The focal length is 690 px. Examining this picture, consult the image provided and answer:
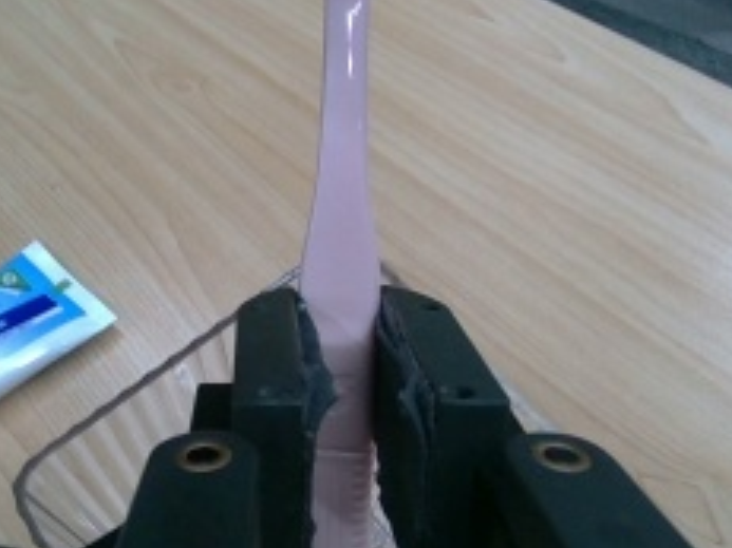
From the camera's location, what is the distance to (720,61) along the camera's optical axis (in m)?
1.376

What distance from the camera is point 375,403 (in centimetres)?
9.6

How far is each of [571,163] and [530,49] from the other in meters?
0.088

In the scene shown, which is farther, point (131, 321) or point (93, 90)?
point (93, 90)

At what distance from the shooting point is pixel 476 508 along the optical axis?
0.078m

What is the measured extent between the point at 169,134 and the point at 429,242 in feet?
0.469

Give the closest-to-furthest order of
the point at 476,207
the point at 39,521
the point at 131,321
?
the point at 39,521
the point at 131,321
the point at 476,207

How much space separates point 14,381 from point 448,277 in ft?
0.587

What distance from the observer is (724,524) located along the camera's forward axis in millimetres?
242

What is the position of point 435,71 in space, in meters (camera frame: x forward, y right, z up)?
(0.379, 0.035, 0.108)

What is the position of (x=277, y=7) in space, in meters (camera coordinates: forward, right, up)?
(0.410, -0.053, 0.157)

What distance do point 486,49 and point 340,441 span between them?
1.105 feet

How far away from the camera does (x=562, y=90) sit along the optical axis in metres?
0.374

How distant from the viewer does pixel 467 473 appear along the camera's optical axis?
7.7cm

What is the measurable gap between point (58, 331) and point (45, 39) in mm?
217

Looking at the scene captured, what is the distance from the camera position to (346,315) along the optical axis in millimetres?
94

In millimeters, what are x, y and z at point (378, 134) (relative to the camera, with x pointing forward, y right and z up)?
(349, 5, 69)

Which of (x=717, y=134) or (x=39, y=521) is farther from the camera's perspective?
(x=717, y=134)

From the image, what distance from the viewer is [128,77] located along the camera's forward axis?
368 millimetres

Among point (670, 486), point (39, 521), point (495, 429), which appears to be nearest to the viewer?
point (495, 429)

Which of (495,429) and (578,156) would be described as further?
(578,156)

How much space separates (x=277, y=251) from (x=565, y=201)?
0.436 ft

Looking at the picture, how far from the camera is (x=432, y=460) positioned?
76 mm
